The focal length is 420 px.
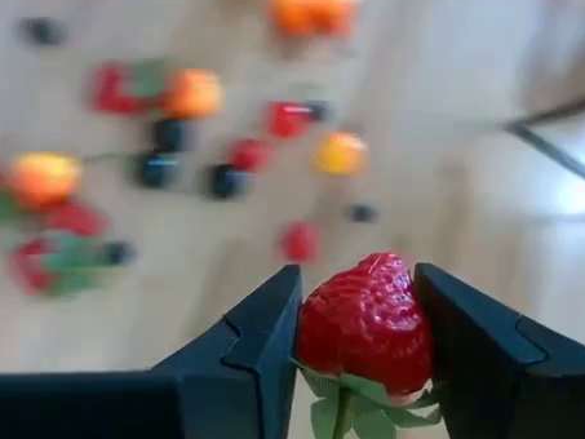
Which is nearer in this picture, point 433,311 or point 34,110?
point 433,311

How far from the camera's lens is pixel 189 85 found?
257mm

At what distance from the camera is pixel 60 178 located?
236 mm

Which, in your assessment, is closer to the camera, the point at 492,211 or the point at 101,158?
the point at 101,158

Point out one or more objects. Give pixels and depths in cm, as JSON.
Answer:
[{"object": "red strawberry", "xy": [366, 323], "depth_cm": 8.5}]

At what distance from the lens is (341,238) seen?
30.7cm

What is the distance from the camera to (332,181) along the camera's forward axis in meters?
0.31

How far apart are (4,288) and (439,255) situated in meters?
0.29

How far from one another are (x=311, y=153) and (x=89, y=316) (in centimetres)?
17.6

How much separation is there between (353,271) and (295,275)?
1.4 centimetres

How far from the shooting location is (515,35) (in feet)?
1.22

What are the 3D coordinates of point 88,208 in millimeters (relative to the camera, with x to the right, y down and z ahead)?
(-120, -7, 259)

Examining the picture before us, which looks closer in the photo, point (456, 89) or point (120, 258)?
point (120, 258)

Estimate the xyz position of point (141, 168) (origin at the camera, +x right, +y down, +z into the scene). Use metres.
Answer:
(-0.089, -0.030, 0.258)

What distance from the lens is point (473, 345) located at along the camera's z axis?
7.0 cm

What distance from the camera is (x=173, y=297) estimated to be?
271 mm

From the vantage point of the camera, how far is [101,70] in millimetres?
266

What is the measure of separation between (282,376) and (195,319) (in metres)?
0.21
